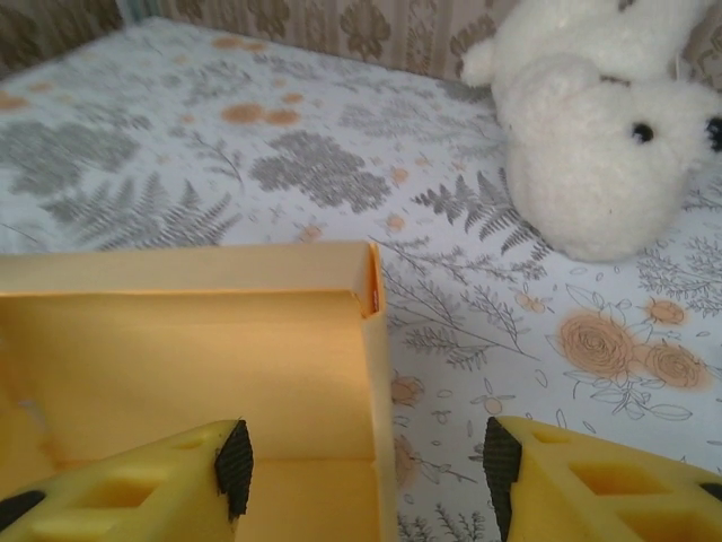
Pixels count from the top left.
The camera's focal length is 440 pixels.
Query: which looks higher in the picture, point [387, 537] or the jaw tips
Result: the jaw tips
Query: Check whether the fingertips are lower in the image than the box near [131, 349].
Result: yes
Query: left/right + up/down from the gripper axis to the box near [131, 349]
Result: 0.088 meters to the left / 0.024 meters down
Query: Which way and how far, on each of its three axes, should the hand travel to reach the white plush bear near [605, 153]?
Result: 0.136 meters to the right / 0.028 meters up / 0.180 meters forward
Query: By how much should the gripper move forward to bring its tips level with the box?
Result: 0.067 meters
